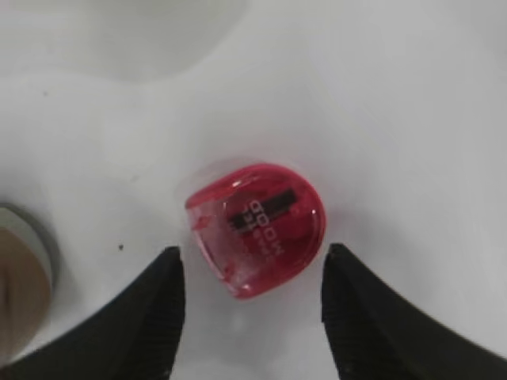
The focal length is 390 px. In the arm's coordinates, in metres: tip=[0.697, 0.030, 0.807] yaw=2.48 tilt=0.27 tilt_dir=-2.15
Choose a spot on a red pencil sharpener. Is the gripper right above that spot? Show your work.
Red pencil sharpener: pixel (257, 226)
Going straight down, the gripper lands at: (251, 256)
Error right in the image ≈ 0.002 m
Error up in the image ≈ 0.010 m
Image right, in the arm's axes = (cos(yaw), sin(yaw)) = (cos(2.48), sin(2.48)) = (-0.789, 0.614)
Image up, in the arm's axes = (-sin(yaw), cos(yaw)) = (-0.614, -0.789)
Move = error right * image right + error up * image up = 0.002 * (-0.789, 0.614) + 0.010 * (-0.614, -0.789) = (-0.008, -0.007) m
Target = tip + move = (0.697, 0.030) + (-0.008, -0.007) = (0.689, 0.023) m
Length of the move = sqrt((-0.008)^2 + (-0.007)^2) = 0.011 m
Lined up (within 0.02 m)? 0.011 < 0.02, so yes
